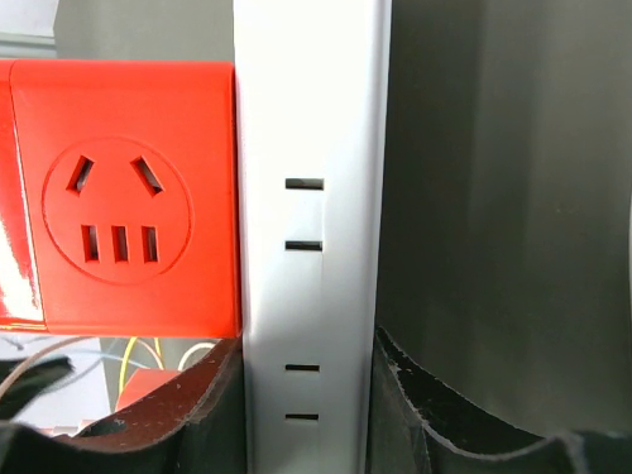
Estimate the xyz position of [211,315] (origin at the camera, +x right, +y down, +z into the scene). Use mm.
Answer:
(-24, 18, 113)

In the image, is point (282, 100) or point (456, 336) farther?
point (456, 336)

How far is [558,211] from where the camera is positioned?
0.115 m

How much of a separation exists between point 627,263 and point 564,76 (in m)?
0.044

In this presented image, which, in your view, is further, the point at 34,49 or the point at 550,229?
the point at 34,49

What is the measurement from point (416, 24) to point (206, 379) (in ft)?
0.378

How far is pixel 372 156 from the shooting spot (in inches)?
4.02

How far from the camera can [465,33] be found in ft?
0.436

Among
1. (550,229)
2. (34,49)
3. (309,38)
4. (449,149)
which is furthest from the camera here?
(34,49)

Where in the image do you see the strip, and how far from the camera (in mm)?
[310,148], 101 mm

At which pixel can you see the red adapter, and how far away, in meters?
(108,230), 0.107 meters

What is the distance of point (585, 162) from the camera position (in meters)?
0.109

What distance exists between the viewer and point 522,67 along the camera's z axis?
120 millimetres

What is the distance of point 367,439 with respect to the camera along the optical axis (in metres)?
0.120

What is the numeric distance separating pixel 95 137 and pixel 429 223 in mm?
95

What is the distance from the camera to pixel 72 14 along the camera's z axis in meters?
0.614

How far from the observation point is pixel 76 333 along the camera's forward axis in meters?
0.114

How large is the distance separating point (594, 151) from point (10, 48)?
907 mm

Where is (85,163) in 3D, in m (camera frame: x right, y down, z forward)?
(-0.048, -0.015, 0.105)
